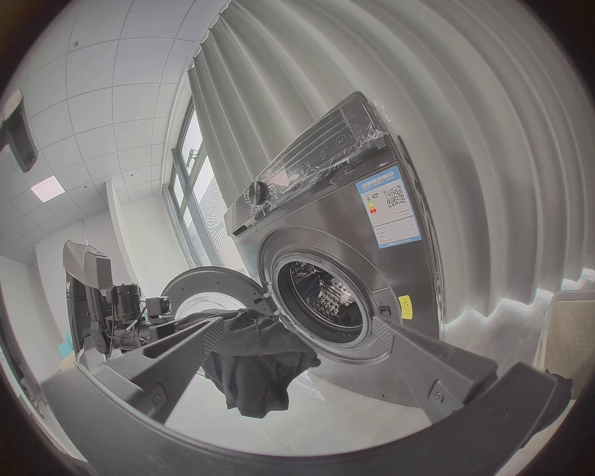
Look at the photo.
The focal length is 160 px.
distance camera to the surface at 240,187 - 108.0 centimetres.
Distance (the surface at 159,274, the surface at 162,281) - 15.7 centimetres.
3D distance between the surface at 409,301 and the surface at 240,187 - 113.9 centimetres.
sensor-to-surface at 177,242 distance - 322.7 centimetres.
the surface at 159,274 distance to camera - 270.5 centimetres.
